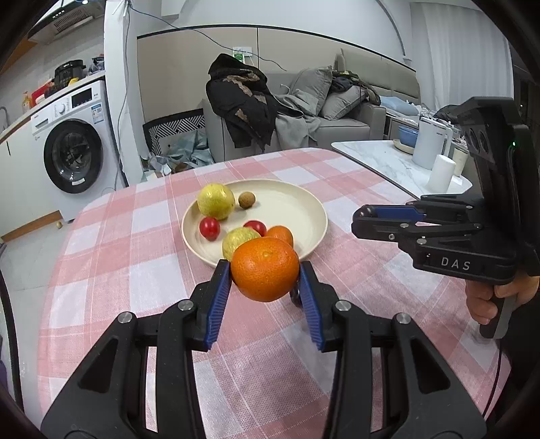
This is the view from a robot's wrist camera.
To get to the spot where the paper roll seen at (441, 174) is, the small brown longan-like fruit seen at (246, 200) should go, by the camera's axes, 64 centimeters to the right, 11 centimeters up and 19 centimeters forward.
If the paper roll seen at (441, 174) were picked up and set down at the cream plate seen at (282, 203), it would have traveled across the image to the left.
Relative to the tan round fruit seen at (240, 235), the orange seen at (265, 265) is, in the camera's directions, 2 centimeters to the right, 0 centimeters down and 10 centimeters back.
